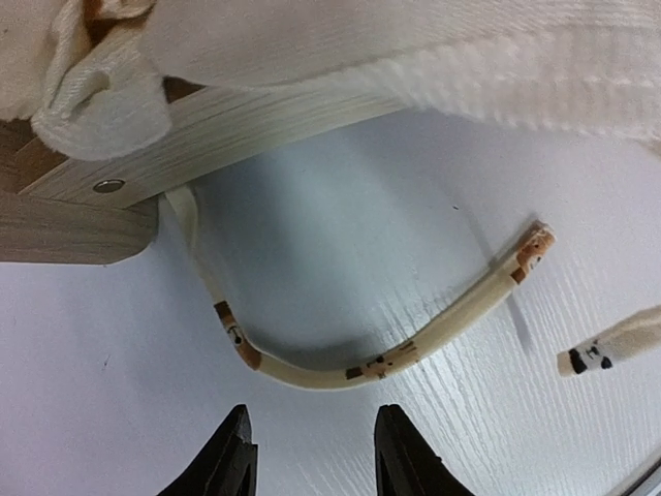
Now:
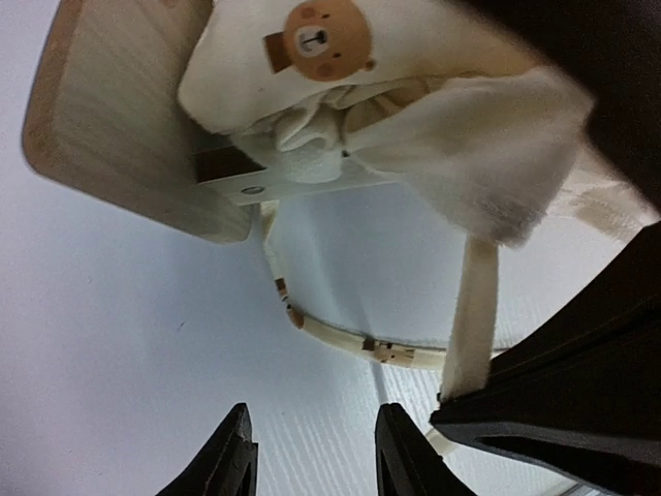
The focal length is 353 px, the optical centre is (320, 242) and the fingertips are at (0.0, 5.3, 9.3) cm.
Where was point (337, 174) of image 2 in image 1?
[164, 126]
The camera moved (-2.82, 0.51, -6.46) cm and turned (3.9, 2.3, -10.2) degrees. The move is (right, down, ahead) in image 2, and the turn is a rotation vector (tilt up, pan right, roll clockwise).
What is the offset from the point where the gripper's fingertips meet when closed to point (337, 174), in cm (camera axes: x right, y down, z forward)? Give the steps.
In image 1: (164, 126)
Lens distortion: large, but it mostly cancels out here
Corrected for the turn = (164, 126) rotated by (-3.9, -2.3, 10.2) degrees = (172, 124)
Shift in x = 172 - 337 = -165 px
Pixels from centre = 172 - 320 = -148 px
Depth = (focal length * move right - pixels from centre * move ahead) / shift = (353 * (-2.82) - (-148) * (-6.46)) / (-165) = (-995.46 - 956.08) / (-165) = -1951.54 / (-165) = 11.8 cm
Right of the camera = (x - centre x) * depth / focal length = (337 - 320) * 11.8 / 353 = 0.6 cm
Down from the camera = (y - centre y) * depth / focal length = (174 - 242) * 11.8 / 353 = -2.3 cm
From the fingertips = (right, down, depth) - fingertips = (0.6, -2.3, 11.8) - (0.0, 5.3, 9.3) = (0.6, -7.6, 2.5) cm
Would closing now pinch that exact spot? no
